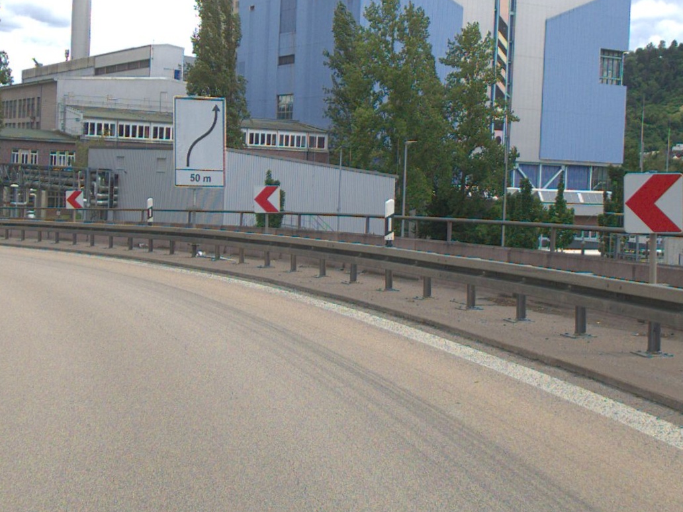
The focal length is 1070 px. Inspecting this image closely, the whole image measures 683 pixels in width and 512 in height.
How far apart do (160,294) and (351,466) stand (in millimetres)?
11078

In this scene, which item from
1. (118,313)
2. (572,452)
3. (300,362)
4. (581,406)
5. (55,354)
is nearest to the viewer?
(572,452)

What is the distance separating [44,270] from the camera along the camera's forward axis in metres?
23.1

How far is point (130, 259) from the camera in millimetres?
25302

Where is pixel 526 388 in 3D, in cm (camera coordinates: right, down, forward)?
(145, 99, 856)

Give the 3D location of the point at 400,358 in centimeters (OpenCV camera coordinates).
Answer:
(55, 92, 1022)

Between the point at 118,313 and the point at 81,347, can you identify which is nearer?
the point at 81,347

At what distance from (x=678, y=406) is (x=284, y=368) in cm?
358

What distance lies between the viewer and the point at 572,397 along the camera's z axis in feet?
26.9

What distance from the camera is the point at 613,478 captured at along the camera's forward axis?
5881mm

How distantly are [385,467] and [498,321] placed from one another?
6.15m

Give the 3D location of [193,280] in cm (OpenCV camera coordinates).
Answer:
(-270, 42, 1938)

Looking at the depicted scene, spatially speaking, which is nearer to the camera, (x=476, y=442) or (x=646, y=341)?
(x=476, y=442)

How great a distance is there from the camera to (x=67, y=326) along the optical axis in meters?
13.2

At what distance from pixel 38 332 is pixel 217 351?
9.61ft

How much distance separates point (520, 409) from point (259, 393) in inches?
82.4

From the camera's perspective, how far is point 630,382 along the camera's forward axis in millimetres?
8471

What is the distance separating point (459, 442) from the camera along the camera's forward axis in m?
6.75

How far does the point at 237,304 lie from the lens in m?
15.2

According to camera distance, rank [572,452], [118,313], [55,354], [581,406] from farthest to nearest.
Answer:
1. [118,313]
2. [55,354]
3. [581,406]
4. [572,452]

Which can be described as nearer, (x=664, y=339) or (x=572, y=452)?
(x=572, y=452)

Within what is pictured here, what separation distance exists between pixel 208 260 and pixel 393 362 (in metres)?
14.5

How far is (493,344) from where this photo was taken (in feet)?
35.7
